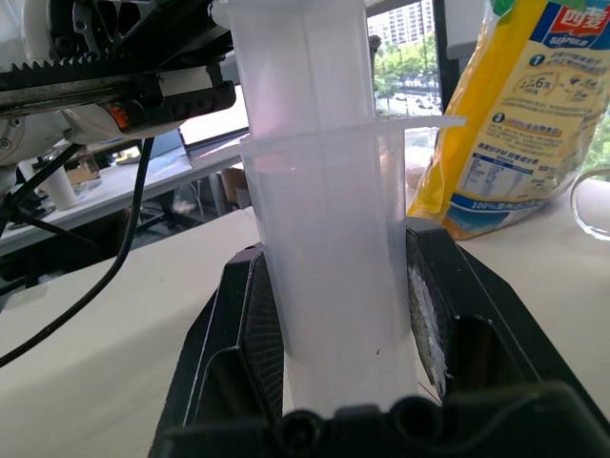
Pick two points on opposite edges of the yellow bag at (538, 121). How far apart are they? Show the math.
Physical span ≈ 12.8 cm
Endpoints: (455, 90), (591, 141)
Apparent span = sqrt((591 - 455)^2 + (141 - 90)^2) = 145 px
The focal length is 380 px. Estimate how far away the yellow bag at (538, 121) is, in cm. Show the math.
Distance from the camera = focal length * physical span / apparent span = 380 * 12.8 / 145 = 33.5 cm
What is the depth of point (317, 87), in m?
0.074
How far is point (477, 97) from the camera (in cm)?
31.2
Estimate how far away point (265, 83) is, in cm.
7.7
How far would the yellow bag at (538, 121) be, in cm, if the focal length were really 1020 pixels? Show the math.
Distance from the camera = focal length * physical span / apparent span = 1020 * 12.8 / 145 = 90.0 cm
